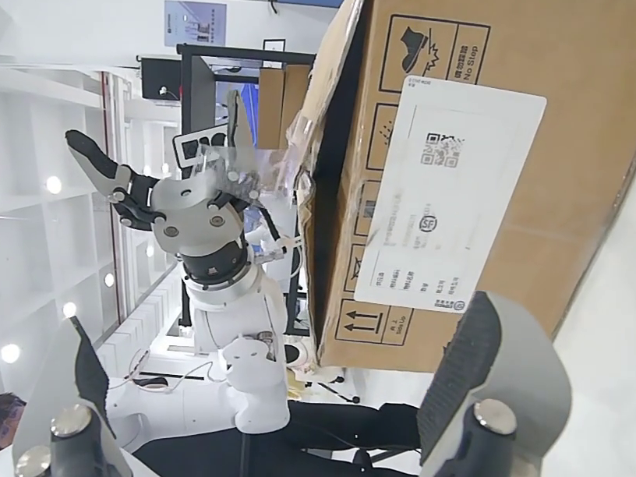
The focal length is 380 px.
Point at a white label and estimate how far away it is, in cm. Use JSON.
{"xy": [453, 201], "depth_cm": 22.3}
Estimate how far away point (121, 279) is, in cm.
592.7
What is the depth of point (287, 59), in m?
0.966
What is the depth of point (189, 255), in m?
0.323
